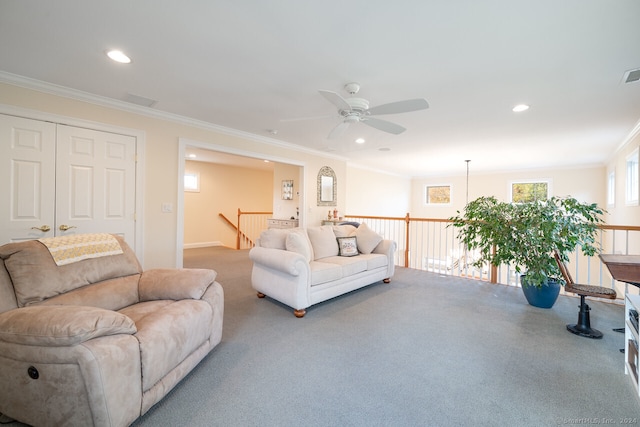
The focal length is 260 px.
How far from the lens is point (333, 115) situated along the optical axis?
350 cm

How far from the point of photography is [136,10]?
1.78 meters

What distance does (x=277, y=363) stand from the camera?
2.05 m

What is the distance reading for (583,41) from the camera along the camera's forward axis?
6.51ft

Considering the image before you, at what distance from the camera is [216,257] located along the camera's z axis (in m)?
6.18

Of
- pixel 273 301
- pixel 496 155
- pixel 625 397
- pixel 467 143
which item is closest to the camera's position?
pixel 625 397

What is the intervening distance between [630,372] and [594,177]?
727 cm

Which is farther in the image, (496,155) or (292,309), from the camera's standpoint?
(496,155)

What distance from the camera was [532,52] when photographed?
215 centimetres

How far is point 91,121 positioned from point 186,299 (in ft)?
9.03

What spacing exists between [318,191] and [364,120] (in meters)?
3.29

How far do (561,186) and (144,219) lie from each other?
32.3ft

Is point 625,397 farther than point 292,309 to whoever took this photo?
No

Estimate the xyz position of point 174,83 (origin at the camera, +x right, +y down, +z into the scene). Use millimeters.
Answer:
(-1581, -1412, 2828)

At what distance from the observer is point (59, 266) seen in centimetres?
184

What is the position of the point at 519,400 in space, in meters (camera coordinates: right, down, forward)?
(1.29, 1.21, 1.68)

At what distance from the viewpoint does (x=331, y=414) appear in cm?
156

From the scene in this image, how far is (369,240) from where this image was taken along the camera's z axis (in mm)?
4223

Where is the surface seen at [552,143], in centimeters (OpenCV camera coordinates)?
(438, -132, 490)

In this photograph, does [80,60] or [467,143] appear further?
[467,143]

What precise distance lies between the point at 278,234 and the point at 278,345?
1.49 meters

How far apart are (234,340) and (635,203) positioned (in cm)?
596

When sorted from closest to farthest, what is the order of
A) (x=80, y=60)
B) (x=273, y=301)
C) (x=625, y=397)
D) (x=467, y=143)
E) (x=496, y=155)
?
(x=625, y=397), (x=80, y=60), (x=273, y=301), (x=467, y=143), (x=496, y=155)
